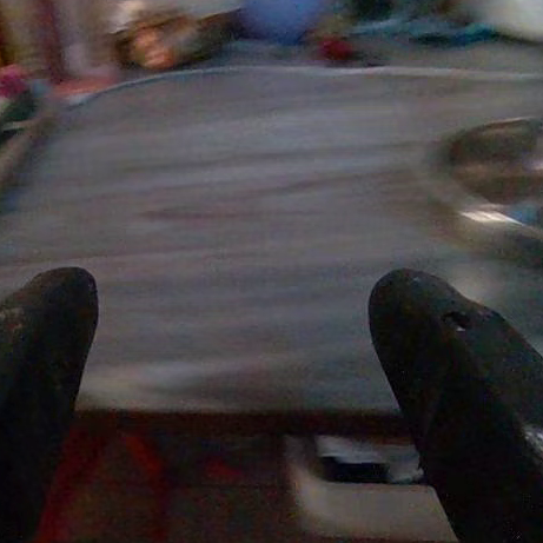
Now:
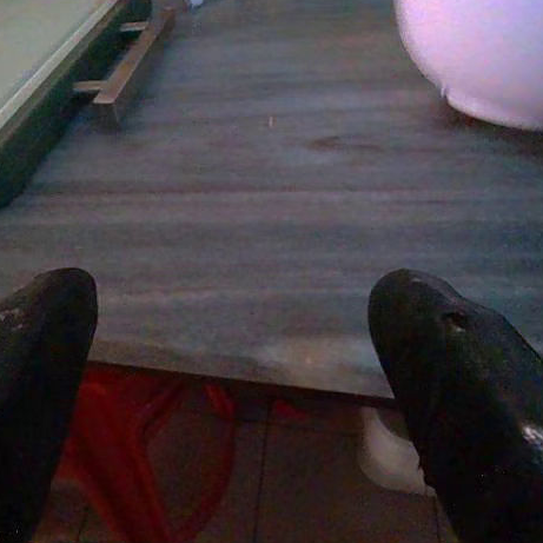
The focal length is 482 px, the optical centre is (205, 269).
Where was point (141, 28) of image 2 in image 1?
[21, 127]
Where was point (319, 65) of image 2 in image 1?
[169, 149]
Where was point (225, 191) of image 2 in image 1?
[75, 256]
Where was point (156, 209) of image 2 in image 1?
[15, 275]
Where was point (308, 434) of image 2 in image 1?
[241, 491]
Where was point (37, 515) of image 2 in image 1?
on the gripper
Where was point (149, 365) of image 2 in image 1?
out of view
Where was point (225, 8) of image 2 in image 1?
[100, 105]
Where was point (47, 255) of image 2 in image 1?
out of view
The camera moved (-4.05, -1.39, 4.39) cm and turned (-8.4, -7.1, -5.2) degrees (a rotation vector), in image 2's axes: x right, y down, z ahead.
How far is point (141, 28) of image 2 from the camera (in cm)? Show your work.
Match in image 1: (21, 127)
Lens distortion: small
Corrected for the turn = (21, 127) rotated by (8.4, 7.1, 5.2) degrees = (95, 39)
Parallax in x = 95 − 141 = -46 px
Pixels from centre = 95 − 205 = -110 px
Depth = (focal length × move right − pixels from centre × move ahead) / parallax = (482 × (-4.05) − (-110) × 4.39) / (-46) = (-1952.1 − (-482.9)) / (-46) = -1469.2 / (-46) = 31.9 cm
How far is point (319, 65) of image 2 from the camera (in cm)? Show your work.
Match in image 1: (169, 149)
Lens distortion: small
Corrected for the turn = (169, 149) rotated by (8.4, 7.1, 5.2) degrees = (243, 70)
Parallax in x = 243 − 319 = -76 px
Pixels from centre = 243 − 205 = 38 px
Depth = (focal length × move right − pixels from centre × move ahead) / parallax = (482 × (-4.05) − 38 × 4.39) / (-76) = (-1952.1 − 166.82) / (-76) = -2118.92 / (-76) = 27.9 cm
